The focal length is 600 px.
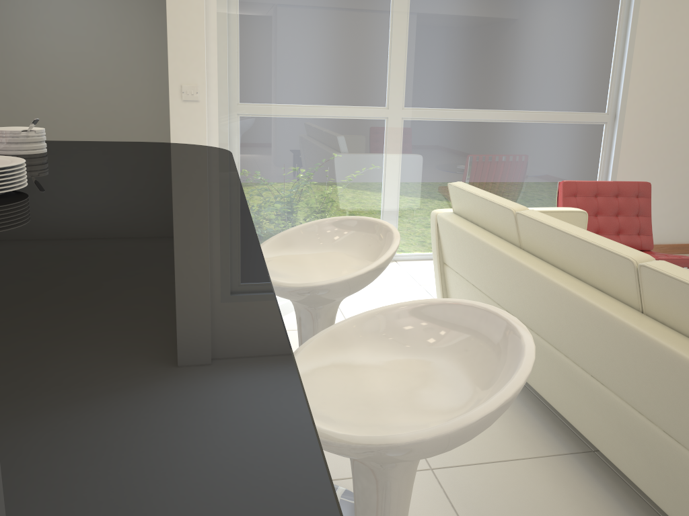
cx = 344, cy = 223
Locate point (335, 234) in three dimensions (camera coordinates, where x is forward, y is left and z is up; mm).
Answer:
(1922, 29, -39)

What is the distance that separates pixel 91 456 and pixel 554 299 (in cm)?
214

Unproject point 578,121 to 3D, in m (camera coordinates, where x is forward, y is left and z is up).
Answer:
(5.11, -2.00, 0.87)

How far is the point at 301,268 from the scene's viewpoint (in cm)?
175

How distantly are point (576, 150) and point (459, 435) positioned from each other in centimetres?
481

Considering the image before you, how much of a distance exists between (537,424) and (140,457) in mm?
2588

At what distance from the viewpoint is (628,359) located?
6.09 feet

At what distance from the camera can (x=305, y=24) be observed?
4.46 meters

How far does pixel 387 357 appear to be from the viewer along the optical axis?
1.18 meters

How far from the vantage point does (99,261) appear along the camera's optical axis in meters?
0.67

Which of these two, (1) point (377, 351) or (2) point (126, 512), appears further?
(1) point (377, 351)

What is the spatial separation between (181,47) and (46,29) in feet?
15.1

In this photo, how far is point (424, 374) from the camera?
1.11 m

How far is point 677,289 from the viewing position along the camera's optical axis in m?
1.71

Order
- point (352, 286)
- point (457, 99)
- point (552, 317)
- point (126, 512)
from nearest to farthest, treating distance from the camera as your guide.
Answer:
point (126, 512), point (352, 286), point (552, 317), point (457, 99)

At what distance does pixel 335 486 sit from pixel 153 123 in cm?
702

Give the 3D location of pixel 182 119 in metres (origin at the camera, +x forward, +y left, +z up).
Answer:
(4.27, 1.17, 0.74)

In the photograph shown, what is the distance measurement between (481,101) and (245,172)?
6.59 feet

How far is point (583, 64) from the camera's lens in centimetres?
501

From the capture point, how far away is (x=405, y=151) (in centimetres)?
485

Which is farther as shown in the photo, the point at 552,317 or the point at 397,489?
the point at 552,317

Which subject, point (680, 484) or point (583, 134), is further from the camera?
point (583, 134)

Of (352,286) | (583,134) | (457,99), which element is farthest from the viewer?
(583,134)
